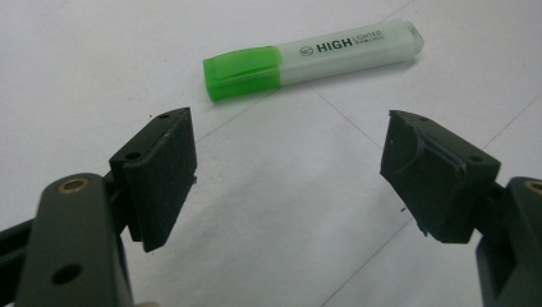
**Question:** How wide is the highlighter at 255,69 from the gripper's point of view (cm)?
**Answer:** 2.2

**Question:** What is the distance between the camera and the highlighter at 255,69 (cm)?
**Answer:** 14.3

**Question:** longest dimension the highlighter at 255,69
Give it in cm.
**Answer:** 11.8

